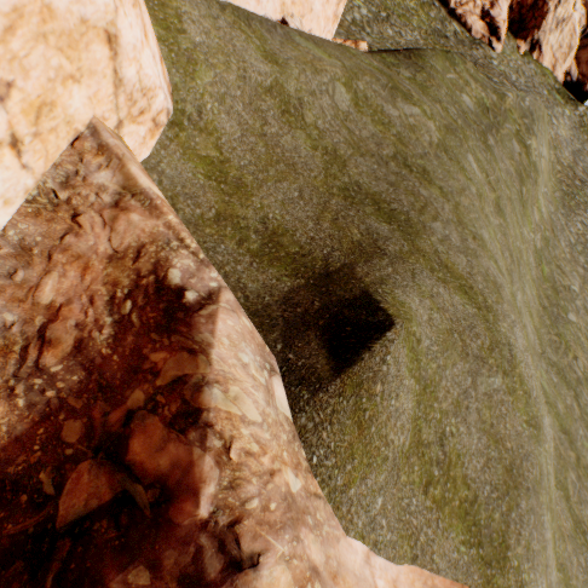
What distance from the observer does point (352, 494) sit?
19.0 ft

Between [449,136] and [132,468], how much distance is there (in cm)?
1685

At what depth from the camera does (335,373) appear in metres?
6.41

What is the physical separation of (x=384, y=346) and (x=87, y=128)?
589cm

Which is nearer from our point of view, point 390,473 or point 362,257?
point 390,473

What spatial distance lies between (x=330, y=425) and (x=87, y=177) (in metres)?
5.28

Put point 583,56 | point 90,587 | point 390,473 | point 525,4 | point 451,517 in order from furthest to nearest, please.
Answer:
1. point 583,56
2. point 525,4
3. point 451,517
4. point 390,473
5. point 90,587

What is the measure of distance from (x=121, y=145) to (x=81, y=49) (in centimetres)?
135

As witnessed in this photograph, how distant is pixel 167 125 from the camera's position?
29.0 ft

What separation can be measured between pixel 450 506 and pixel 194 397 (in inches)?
216

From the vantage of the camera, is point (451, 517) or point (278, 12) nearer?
point (451, 517)

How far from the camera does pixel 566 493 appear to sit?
37.7 feet

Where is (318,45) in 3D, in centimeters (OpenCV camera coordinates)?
(98, -911, 1452)

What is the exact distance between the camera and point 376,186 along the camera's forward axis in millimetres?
11219

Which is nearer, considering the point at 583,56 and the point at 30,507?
the point at 30,507

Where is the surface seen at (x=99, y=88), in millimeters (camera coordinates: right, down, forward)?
(-2939, -3133, 6373)

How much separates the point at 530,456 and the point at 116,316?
9.22 meters

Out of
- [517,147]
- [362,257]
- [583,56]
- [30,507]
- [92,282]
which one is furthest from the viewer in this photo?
[583,56]

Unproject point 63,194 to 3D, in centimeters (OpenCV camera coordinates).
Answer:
(-328, -142, 598)

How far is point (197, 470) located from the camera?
4.01 meters

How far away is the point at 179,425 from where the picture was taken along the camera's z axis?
4.46 m

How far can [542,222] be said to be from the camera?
23.8 meters

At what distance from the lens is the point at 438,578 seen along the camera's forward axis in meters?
6.15
